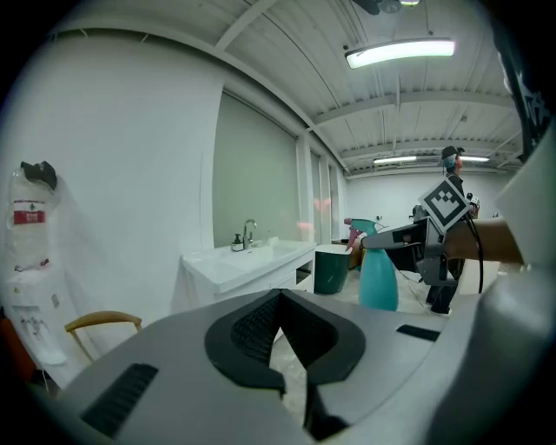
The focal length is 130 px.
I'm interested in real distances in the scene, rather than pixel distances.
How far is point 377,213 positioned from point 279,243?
428.4 centimetres

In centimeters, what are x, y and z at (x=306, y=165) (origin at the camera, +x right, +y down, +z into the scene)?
(48.6, -99.6, 217.5)

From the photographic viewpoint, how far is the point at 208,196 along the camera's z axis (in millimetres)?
912

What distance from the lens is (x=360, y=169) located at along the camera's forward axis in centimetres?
428.0

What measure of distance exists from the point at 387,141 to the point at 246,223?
12.939 ft

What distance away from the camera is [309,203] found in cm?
219.9

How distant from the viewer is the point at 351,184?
4.434 metres

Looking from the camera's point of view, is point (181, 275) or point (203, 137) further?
point (203, 137)

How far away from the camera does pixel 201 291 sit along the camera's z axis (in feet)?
1.911

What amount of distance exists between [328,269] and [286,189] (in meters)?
1.280

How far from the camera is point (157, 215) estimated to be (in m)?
0.641

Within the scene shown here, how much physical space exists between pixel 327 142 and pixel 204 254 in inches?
125.03

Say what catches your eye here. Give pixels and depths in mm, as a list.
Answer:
- bottle (377,281): 192 mm

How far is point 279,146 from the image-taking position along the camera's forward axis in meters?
1.847

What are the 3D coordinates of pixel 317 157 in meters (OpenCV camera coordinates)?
(0.962, -1.592, 2.978)

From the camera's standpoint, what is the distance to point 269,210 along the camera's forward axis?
5.335 feet

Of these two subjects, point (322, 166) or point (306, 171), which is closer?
point (306, 171)

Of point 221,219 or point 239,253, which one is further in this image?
point 221,219
